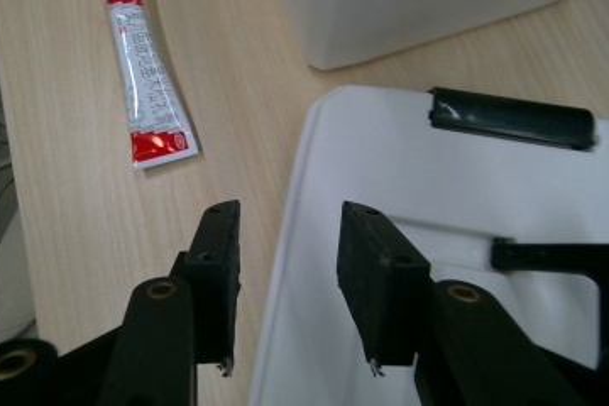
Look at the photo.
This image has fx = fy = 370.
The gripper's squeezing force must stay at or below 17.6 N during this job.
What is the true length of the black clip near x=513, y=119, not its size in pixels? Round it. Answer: Approximately 7 cm
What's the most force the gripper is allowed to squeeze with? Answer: 17.6 N
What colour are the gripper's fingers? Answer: The gripper's fingers are black.
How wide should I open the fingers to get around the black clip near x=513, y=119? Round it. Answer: Approximately 2 cm
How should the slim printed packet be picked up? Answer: Grip it gently around the middle so it doesn't burst or tear.
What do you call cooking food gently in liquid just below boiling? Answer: Simmering
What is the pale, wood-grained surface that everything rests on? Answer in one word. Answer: Table
